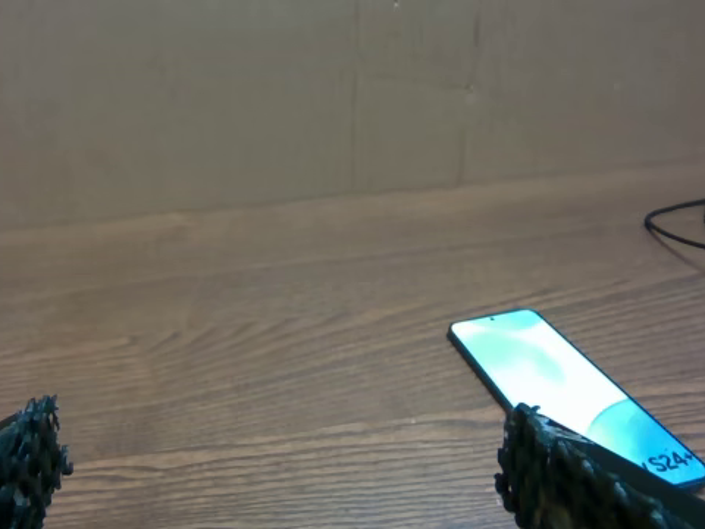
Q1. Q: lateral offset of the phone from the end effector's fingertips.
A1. Right 16.8cm

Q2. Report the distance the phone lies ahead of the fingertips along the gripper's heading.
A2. Around 19.1cm

